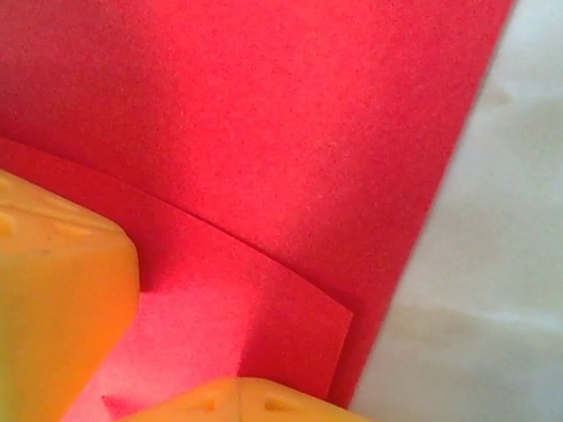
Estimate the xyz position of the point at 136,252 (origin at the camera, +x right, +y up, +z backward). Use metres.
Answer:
(-0.026, -0.007, -0.092)

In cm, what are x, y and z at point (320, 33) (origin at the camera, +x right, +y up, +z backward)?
(0.5, 2.4, -7.0)

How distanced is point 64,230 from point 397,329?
2.09 inches

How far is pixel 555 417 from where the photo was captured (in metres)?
0.071

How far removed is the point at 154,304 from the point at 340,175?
43 millimetres

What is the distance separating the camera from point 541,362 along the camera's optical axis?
70 millimetres

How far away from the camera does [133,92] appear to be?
3.33 inches

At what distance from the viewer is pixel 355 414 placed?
8.3cm

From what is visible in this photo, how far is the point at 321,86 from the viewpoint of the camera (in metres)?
0.072

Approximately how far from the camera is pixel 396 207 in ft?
0.237

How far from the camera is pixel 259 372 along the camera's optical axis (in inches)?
3.48

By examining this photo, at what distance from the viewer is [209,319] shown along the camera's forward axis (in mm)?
90

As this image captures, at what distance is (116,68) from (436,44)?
0.051 m

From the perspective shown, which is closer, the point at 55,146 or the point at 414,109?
the point at 414,109

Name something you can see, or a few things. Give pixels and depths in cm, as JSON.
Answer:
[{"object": "paper", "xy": [242, 55], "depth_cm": 7.5}]

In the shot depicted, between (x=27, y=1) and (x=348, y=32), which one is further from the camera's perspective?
(x=27, y=1)

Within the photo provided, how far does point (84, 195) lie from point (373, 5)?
6.0 cm
